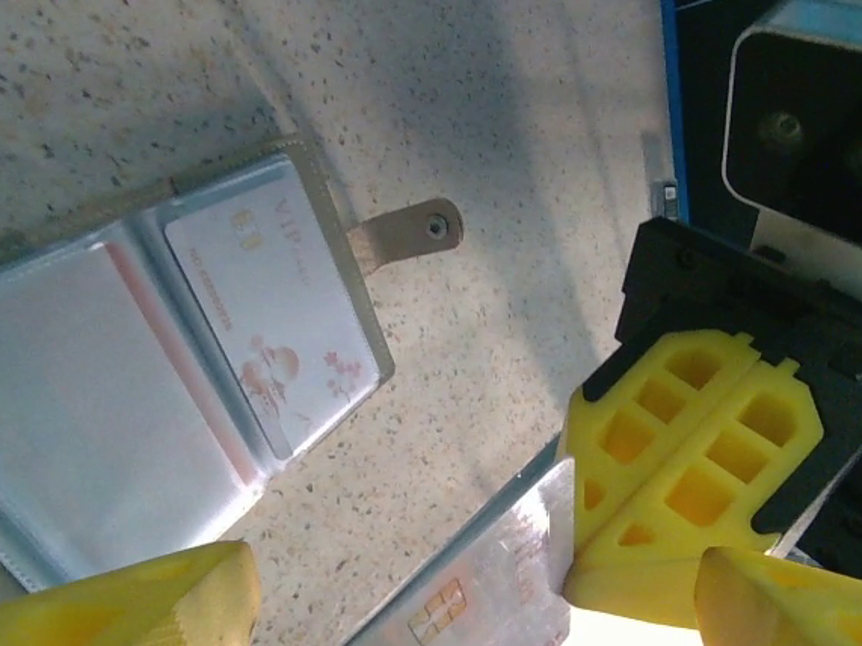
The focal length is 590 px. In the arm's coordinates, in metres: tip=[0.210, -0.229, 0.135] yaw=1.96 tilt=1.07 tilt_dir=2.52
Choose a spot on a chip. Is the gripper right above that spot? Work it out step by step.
Chip: at (438, 612)
Where the gripper would land: (474, 577)
Error right in the picture ≈ -0.011 m
Error up in the picture ≈ -0.001 m
Picture right, in the arm's axes = (cos(yaw), sin(yaw)) = (cos(1.96), sin(1.96)) = (-0.379, 0.925)
Picture up, in the arm's axes = (-sin(yaw), cos(yaw)) = (-0.925, -0.379)
Move = error right × picture right + error up × picture up = -0.011 × (-0.379, 0.925) + (-0.001) × (-0.925, -0.379) = (0.005, -0.010) m
New position = tip + move = (0.210, -0.229) + (0.005, -0.010) = (0.215, -0.239) m
Distance to move = √(0.005² + (-0.010)²) = 0.011 m
Lined up (within 0.02 m)? 0.011 < 0.02, so yes
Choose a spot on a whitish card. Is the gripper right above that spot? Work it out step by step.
Whitish card: at (270, 325)
Where the gripper would land: (474, 577)
Error right in the picture ≈ 0.049 m, ignoring height (the point only appears left of the landing spot because of the viewpoint)
Error up in the picture ≈ 0.048 m
Picture right, in the arm's axes = (cos(yaw), sin(yaw)) = (cos(1.96), sin(1.96)) = (-0.379, 0.925)
Picture up, in the arm's axes = (-sin(yaw), cos(yaw)) = (-0.925, -0.379)
Move = error right × picture right + error up × picture up = 0.049 × (-0.379, 0.925) + 0.048 × (-0.925, -0.379) = (-0.063, 0.027) m
New position = tip + move = (0.210, -0.229) + (-0.063, 0.027) = (0.147, -0.202) m
Distance to move = √((-0.063)² + 0.027²) = 0.069 m
Lined up (within 0.02 m)? 0.069 ≥ 0.02, so no
